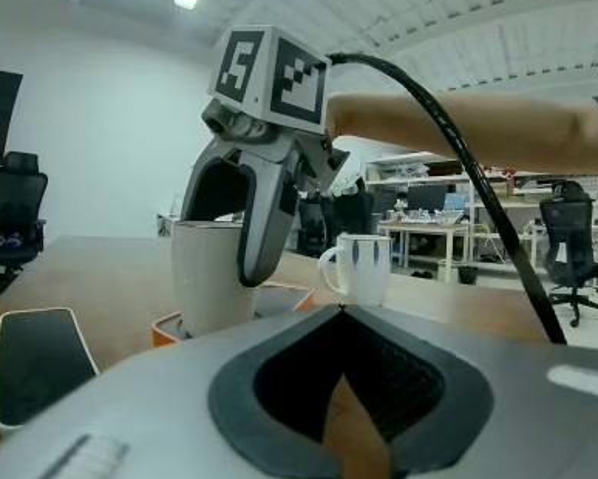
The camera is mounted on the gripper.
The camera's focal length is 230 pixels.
Find the distance between the spot at pixel (414, 3) and the camera.
A) 133.2 centimeters B) 75.5 centimeters C) 235.0 centimeters D) 42.8 centimeters
A
Please report the distance between the lens and the spot at pixel (397, 39).
A) 186.5 centimeters B) 87.9 centimeters C) 395.9 centimeters D) 41.4 centimeters
A
How far away does the spot at pixel (221, 170) sit from the point where this was shot?
A) 21.5 centimeters B) 83.6 centimeters C) 42.4 centimeters
A
